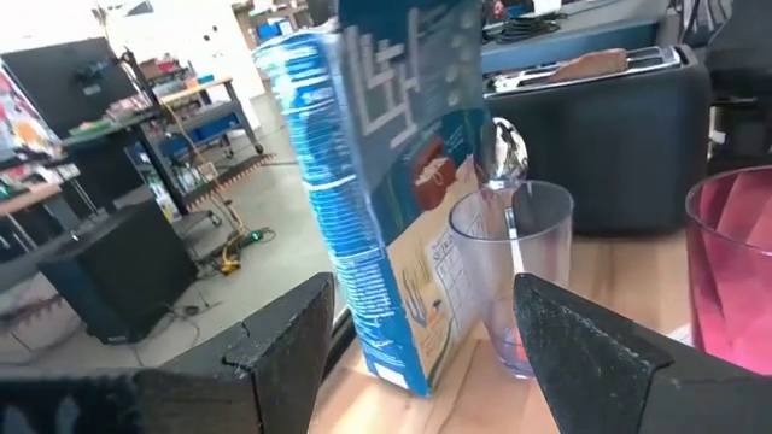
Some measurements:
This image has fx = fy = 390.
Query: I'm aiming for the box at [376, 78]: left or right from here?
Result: left
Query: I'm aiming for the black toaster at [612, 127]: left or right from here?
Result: right
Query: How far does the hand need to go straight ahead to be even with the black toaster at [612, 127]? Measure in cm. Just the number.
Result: 29.5
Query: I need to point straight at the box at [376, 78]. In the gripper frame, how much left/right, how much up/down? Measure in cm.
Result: 1.8 to the left, 5.5 up
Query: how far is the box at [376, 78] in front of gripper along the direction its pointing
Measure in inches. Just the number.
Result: 5.9
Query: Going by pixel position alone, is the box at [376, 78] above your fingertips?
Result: yes
